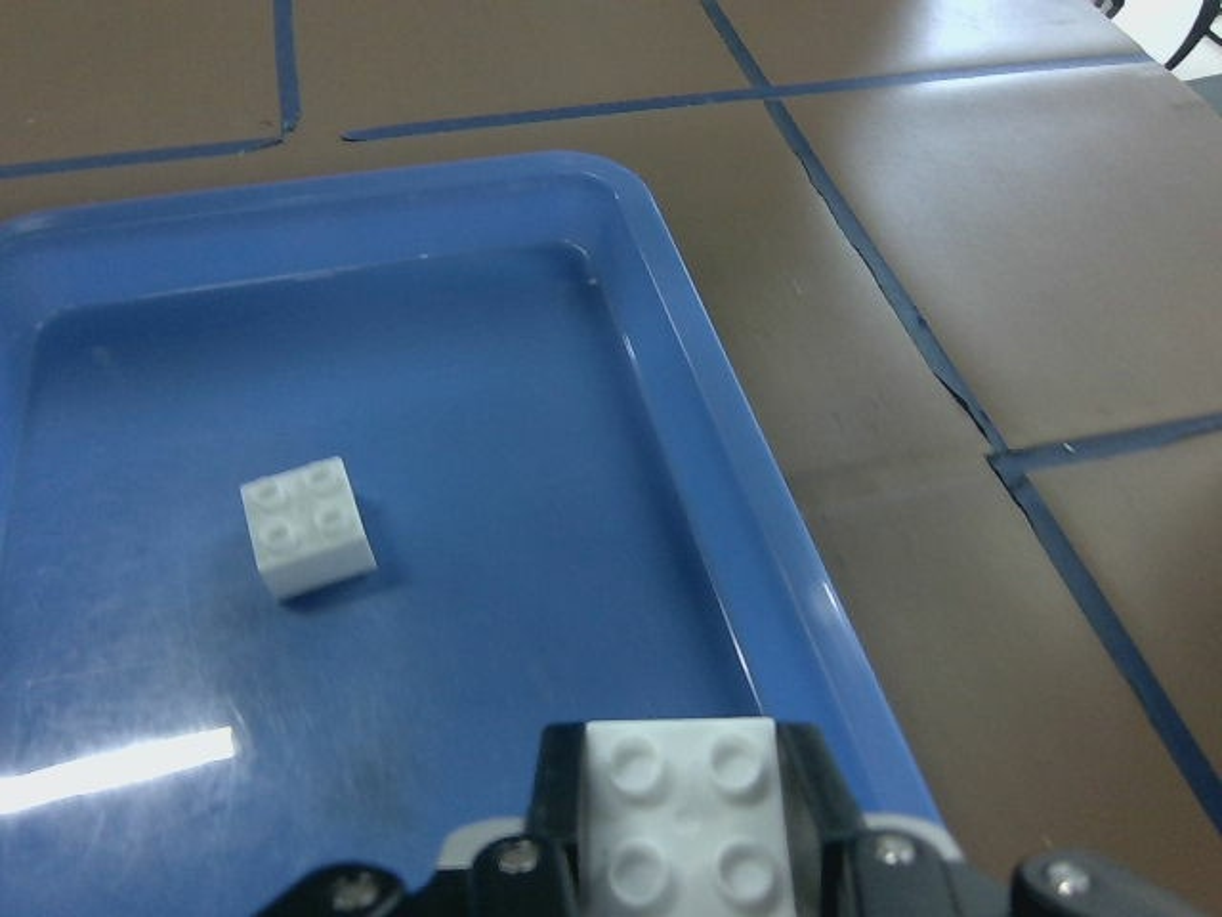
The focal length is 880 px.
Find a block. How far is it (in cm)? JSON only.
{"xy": [302, 520], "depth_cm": 26.9}
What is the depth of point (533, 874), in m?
0.11
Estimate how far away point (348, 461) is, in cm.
30.8
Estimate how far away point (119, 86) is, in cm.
44.4
